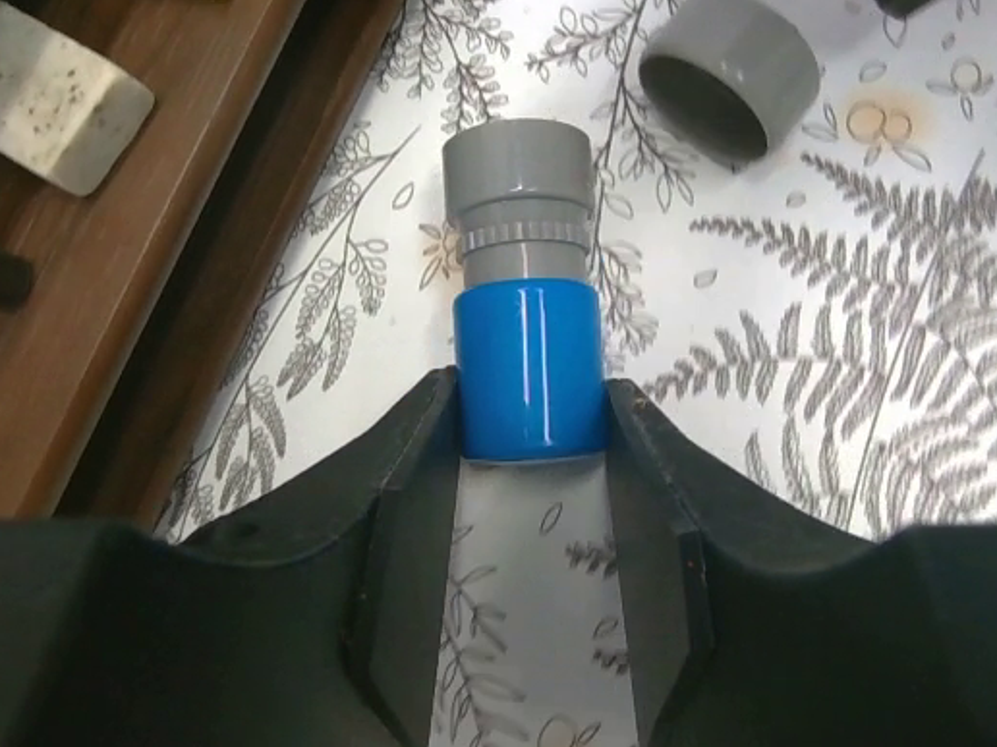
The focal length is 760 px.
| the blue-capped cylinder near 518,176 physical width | 2.4 cm |
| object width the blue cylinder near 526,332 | 2.6 cm |
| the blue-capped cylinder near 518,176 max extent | 6.0 cm |
